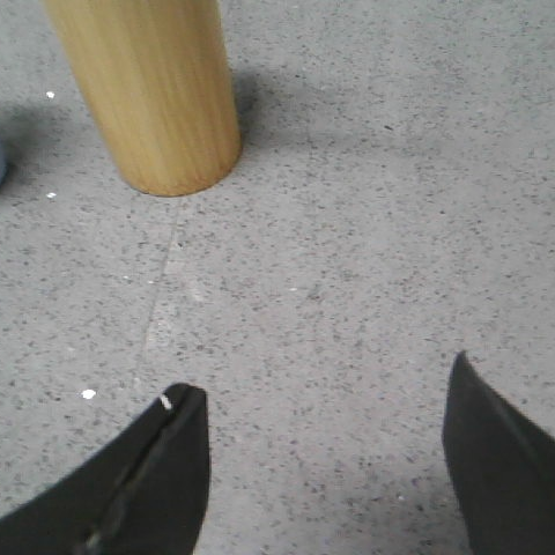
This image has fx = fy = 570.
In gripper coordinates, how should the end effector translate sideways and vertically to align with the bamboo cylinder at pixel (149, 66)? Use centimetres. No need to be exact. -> 8 left; 6 up
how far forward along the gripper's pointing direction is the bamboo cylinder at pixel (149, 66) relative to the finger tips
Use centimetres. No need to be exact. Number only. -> 18
